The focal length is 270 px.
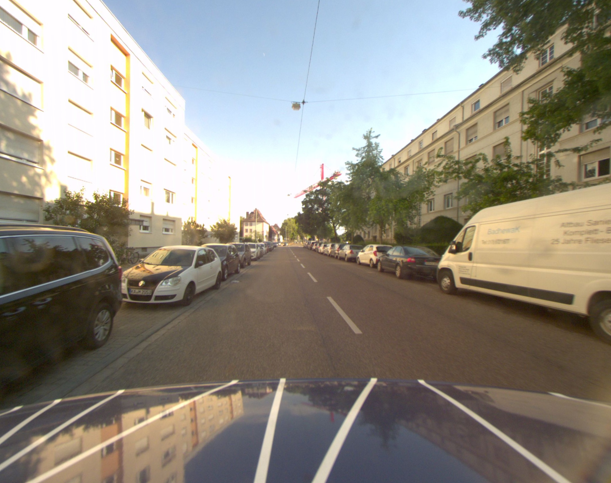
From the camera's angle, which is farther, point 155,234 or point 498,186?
point 155,234

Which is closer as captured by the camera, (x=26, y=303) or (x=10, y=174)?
(x=26, y=303)

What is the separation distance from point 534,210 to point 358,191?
22987 millimetres

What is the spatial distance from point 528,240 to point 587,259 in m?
1.09

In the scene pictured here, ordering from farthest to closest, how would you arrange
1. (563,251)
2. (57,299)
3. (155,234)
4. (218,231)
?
(218,231) > (155,234) > (563,251) > (57,299)

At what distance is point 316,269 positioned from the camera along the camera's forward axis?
15.9 meters

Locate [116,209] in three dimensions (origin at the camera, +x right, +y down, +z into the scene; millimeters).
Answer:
(-9382, -1564, 12489)

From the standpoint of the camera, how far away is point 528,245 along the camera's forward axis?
5.72 metres

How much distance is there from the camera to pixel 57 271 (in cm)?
380

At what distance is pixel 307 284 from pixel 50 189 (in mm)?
13456

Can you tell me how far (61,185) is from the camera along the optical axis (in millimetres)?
12892

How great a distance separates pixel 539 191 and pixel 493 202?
1763mm

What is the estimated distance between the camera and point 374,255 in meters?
16.8

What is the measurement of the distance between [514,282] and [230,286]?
8386 millimetres

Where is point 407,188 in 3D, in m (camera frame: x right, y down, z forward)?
(9.39, -4.90, 26.21)

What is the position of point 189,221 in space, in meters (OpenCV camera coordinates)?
(-14.67, -2.50, 32.57)

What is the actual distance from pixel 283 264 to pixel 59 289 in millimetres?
16920

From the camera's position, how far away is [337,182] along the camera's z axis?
3027 centimetres

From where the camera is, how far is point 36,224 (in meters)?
11.8

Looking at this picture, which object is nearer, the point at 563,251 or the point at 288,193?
the point at 563,251

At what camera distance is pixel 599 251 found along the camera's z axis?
4508mm

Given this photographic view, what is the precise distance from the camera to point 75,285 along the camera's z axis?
3.20m

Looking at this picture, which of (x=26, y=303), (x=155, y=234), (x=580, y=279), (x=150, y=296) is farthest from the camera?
(x=155, y=234)
